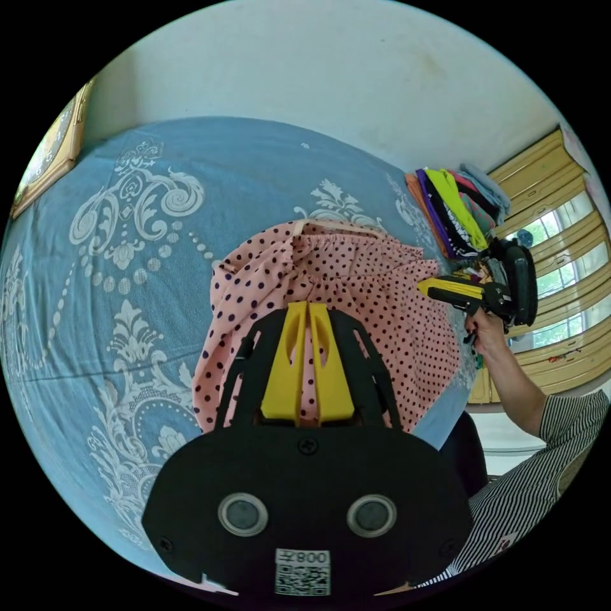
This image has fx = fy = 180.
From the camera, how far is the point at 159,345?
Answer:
approximately 19.9 cm
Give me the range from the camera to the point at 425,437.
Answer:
approximately 38.2 cm
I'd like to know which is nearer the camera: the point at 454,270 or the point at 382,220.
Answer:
the point at 382,220
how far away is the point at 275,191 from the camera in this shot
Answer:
approximately 35.2 cm
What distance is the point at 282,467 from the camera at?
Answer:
approximately 4.1 cm
